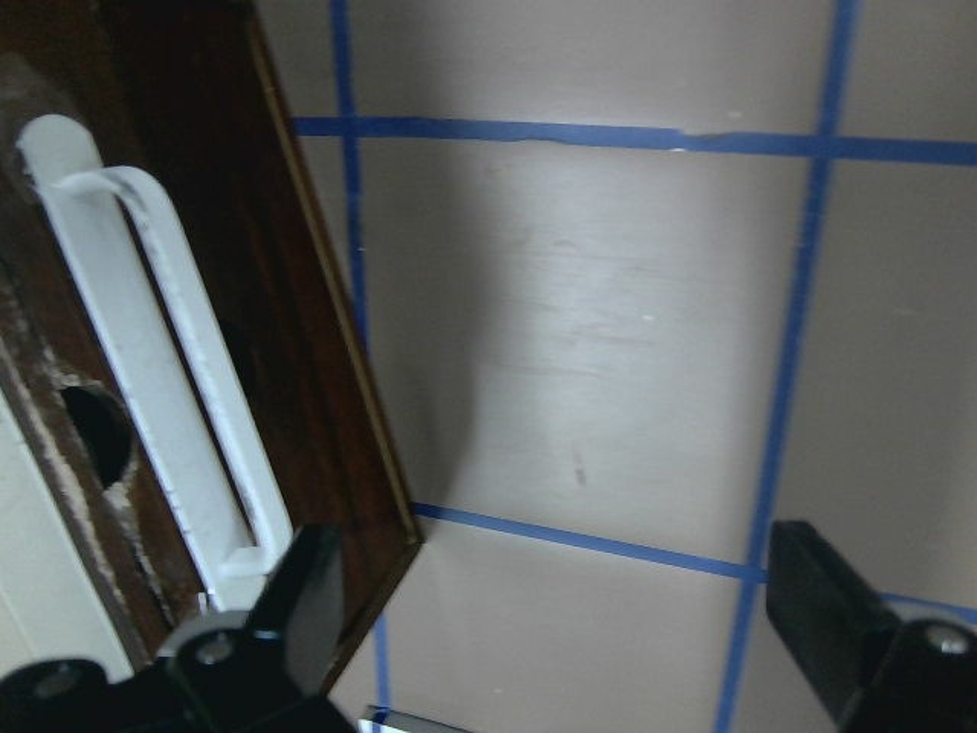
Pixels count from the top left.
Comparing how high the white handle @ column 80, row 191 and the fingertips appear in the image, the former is higher.
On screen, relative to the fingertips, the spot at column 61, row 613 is lower.
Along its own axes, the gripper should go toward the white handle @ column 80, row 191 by 0.16 metres left and 0.08 metres up.
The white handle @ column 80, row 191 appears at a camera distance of 0.25 metres.
